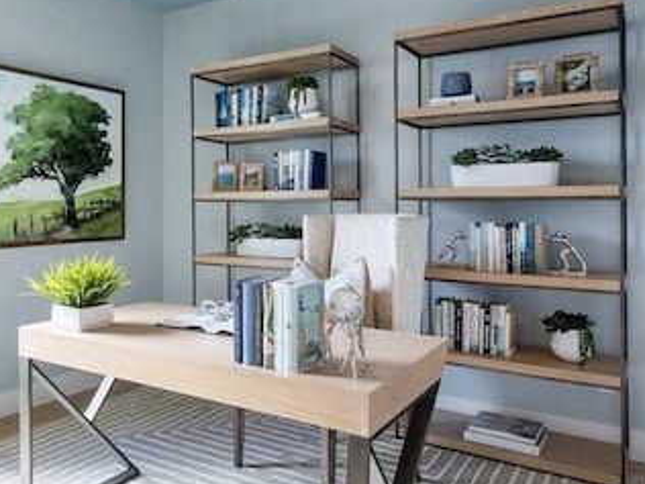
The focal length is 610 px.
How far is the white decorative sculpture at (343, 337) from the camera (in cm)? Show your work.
Endpoints: (350, 286), (351, 378)
Actual size ≈ 23.4 cm
Size in pixels = √((351 − 350)² + (378 − 286)²) = 92 px
Depth = focal length × actual size ÷ size in pixels = 610 × 23.4 ÷ 92 = 155.2 cm
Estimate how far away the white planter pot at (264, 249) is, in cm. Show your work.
Endpoints: (235, 247), (301, 249)
Actual size ≈ 38.4 cm
Size in pixels = √((301 − 235)² + (249 − 247)²) = 66 px
Depth = focal length × actual size ÷ size in pixels = 610 × 38.4 ÷ 66 = 354.9 cm
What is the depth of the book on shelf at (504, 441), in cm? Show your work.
Endpoints: (464, 438), (542, 447)
Actual size ≈ 35.5 cm
Size in pixels = √((542 − 464)² + (447 − 438)²) = 79 px
Depth = focal length × actual size ÷ size in pixels = 610 × 35.5 ÷ 79 = 274.1 cm
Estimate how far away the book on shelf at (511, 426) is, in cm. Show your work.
Endpoints: (469, 422), (546, 432)
Actual size ≈ 36.1 cm
Size in pixels = √((546 − 469)² + (432 − 422)²) = 78 px
Depth = focal length × actual size ÷ size in pixels = 610 × 36.1 ÷ 78 = 282.3 cm
